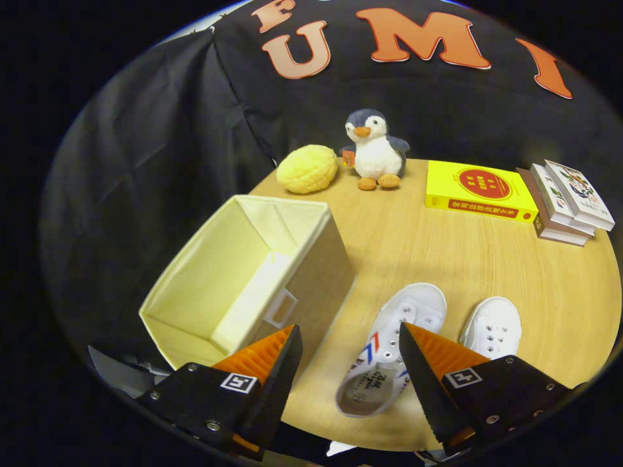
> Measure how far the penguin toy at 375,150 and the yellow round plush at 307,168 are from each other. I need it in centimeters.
17.8 cm.
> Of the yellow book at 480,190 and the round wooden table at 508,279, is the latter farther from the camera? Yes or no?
No.
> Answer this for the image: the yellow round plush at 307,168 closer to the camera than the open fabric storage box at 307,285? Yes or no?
No.
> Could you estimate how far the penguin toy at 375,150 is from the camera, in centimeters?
46.4 cm.
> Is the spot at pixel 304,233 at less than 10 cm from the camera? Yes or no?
No.
